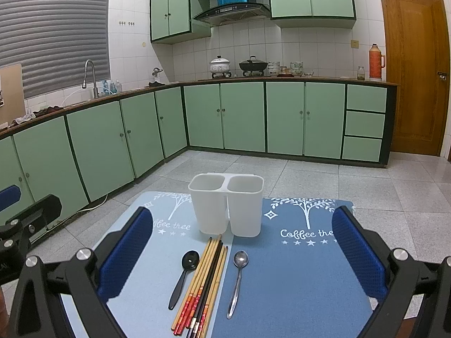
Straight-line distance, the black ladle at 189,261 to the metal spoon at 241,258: 4 inches.
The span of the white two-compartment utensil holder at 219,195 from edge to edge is 6 inches.
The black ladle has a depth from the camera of 15 inches.
